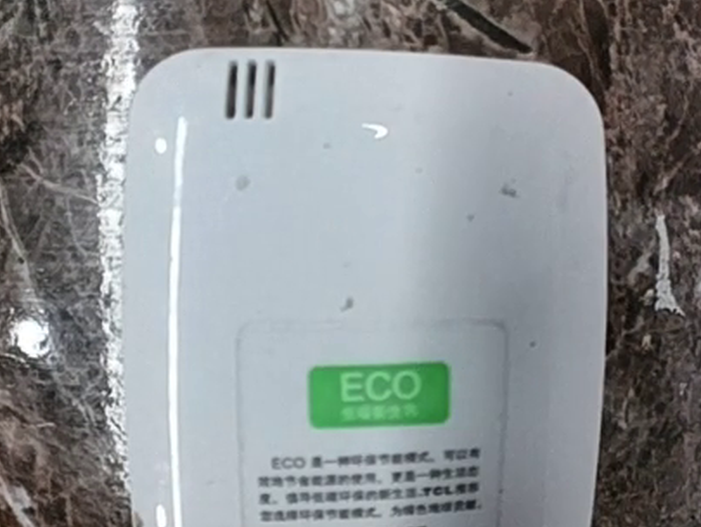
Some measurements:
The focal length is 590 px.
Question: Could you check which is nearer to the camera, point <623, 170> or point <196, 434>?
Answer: Point <196, 434>.

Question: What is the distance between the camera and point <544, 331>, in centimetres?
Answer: ~6.9 cm.

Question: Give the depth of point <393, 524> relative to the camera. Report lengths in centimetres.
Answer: ~6.7 cm.

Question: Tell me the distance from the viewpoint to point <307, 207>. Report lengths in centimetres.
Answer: ~6.5 cm.

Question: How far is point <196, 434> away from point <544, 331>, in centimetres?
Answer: ~4.3 cm.

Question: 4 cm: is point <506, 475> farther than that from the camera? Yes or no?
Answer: Yes.

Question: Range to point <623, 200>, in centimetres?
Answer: ~8.7 cm.

